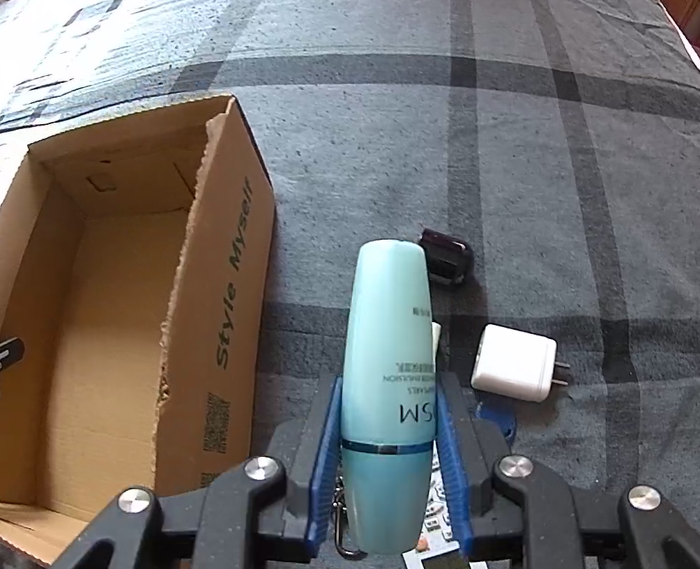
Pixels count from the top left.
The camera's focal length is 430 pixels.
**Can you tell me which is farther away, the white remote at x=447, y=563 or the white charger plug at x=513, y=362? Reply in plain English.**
It's the white charger plug.

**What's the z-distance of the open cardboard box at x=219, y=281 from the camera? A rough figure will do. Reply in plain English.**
24 cm from the camera.

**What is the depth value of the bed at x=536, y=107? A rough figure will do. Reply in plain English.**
Roughly 38 cm from the viewpoint.

